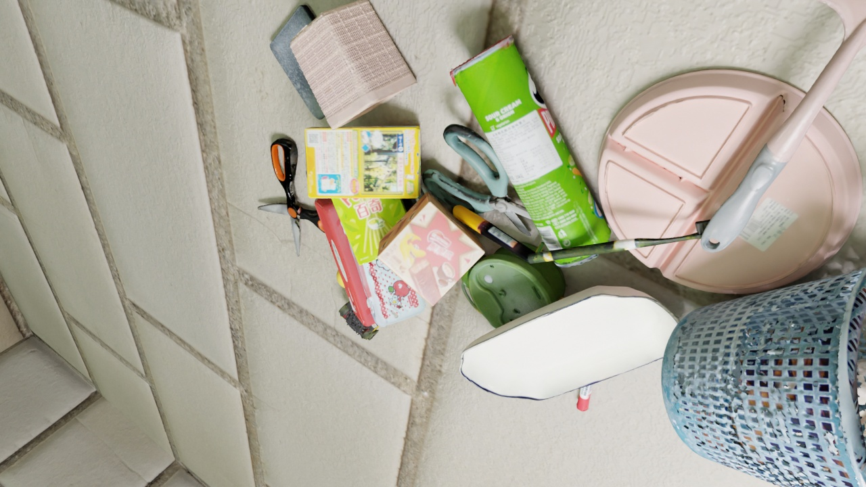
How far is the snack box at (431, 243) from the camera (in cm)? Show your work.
Opposite edges: (398, 221), (460, 278)
Physical size parallel to the image plane ≈ 10.4 cm
Size in the image = √((460 − 398)² + (278 − 221)²) = 84 px
Focal length ≈ 620 px
Distance = focal length × physical size ÷ size in the image = 620 × 10.4 ÷ 84 = 76.8 cm
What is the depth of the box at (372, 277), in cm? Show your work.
Opposite edges: (315, 202), (418, 314)
Physical size parallel to the image plane ≈ 22.2 cm
Size in the image = √((418 − 315)² + (314 − 202)²) = 152 px
Distance = focal length × physical size ÷ size in the image = 620 × 22.2 ÷ 152 = 90.6 cm
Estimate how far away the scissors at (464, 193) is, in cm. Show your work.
Opposite edges: (423, 180), (532, 233)
Physical size parallel to the image plane ≈ 13.9 cm
Size in the image = √((532 − 423)² + (233 − 180)²) = 121 px
Distance = focal length × physical size ÷ size in the image = 620 × 13.9 ÷ 121 = 71.2 cm
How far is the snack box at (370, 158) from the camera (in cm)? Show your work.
Opposite edges: (305, 160), (420, 160)
Physical size parallel to the image plane ≈ 14.1 cm
Size in the image = 420 − 305 = 115 px
Distance = focal length × physical size ÷ size in the image = 620 × 14.1 ÷ 115 = 76.0 cm
